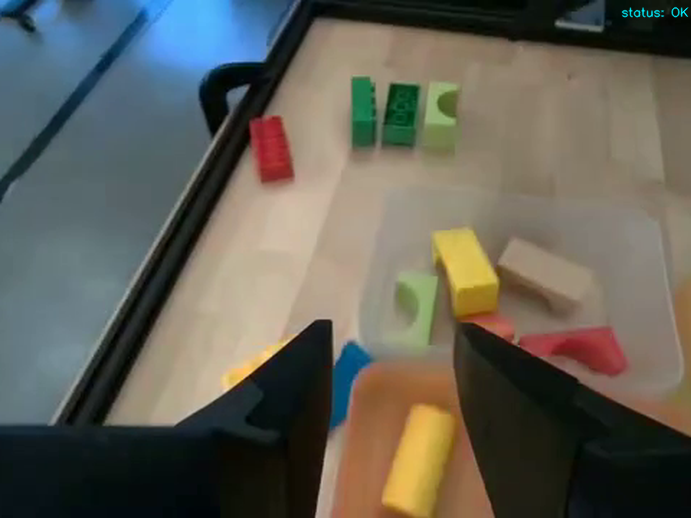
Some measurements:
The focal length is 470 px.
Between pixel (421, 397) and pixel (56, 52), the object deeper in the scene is pixel (56, 52).
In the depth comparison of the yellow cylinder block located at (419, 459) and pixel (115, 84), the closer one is the yellow cylinder block located at (419, 459).
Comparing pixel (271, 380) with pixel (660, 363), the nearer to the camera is pixel (271, 380).
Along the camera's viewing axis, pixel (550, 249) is 375mm out.
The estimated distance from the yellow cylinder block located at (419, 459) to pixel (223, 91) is 387mm.
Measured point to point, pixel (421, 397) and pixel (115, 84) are 2019mm apart.
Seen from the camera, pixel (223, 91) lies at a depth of 470mm.
